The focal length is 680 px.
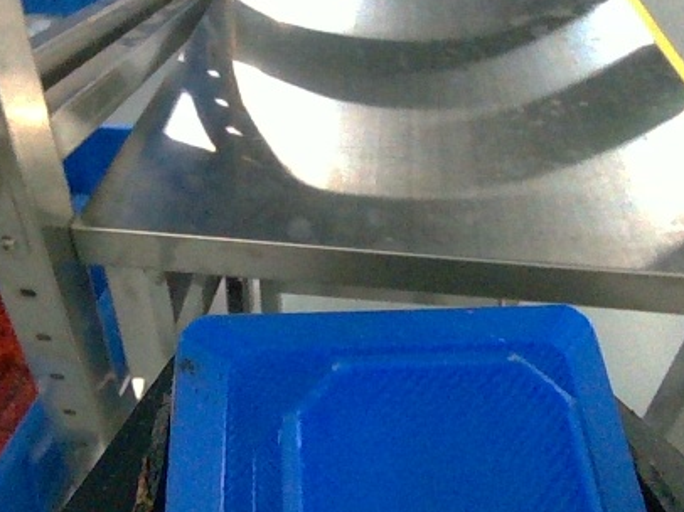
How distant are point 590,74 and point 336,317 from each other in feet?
2.44

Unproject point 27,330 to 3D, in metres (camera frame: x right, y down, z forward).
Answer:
(-0.247, 0.059, 0.525)

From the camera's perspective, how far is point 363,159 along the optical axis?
59.3cm

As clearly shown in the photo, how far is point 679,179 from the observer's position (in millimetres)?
580

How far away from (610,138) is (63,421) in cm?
55.7

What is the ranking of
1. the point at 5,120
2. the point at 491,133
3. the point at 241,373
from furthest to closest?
the point at 491,133 > the point at 5,120 > the point at 241,373

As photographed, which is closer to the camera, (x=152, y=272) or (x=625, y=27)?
(x=152, y=272)

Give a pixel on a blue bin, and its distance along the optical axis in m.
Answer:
(403, 472), 0.070 m

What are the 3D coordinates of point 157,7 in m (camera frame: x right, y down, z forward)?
(-0.228, -0.308, 0.816)

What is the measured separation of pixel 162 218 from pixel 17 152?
0.408ft

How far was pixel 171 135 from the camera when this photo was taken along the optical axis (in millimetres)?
613

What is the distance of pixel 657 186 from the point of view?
0.57 meters

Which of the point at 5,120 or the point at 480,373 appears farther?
the point at 5,120

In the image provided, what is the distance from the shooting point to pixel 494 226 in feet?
1.71

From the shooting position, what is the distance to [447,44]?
0.80m

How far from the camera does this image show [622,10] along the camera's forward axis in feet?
2.90

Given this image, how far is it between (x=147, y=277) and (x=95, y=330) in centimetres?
7.8

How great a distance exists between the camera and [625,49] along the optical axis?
2.613 feet
